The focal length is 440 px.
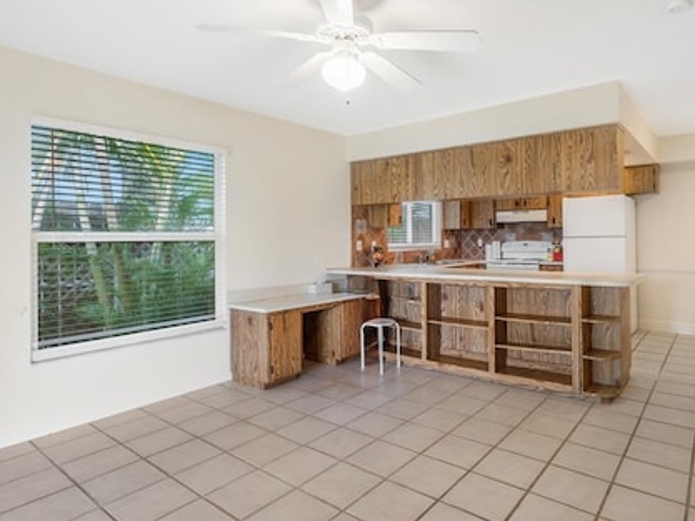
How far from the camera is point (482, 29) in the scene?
2.47 m

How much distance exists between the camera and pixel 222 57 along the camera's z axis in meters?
3.12

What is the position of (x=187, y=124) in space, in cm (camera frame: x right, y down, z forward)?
(-136, -121, 401)

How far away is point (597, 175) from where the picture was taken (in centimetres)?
340

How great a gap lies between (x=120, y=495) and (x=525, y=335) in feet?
10.4

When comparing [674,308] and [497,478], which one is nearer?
[497,478]

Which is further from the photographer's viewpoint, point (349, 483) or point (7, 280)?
point (7, 280)

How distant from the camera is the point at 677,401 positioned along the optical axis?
10.3 feet

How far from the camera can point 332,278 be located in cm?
518

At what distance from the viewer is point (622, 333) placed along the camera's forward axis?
3367 mm

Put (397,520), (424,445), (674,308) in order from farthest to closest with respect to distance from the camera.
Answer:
(674,308) → (424,445) → (397,520)

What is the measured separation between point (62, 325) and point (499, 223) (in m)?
5.35

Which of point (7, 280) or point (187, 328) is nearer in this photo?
point (7, 280)

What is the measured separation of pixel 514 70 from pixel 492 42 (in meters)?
0.56

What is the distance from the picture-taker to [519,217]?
20.0ft

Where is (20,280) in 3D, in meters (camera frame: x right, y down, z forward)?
(-2.13, 0.12, 3.26)

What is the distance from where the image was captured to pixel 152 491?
8.35 feet

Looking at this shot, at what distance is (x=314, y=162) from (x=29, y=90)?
8.33 ft

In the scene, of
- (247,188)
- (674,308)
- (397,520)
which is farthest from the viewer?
(674,308)

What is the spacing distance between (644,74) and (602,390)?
2520mm

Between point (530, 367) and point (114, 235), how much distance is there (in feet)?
12.0

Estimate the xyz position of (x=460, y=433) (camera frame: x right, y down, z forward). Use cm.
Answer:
(78, 116, 292)

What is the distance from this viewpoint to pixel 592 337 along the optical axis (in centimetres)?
353
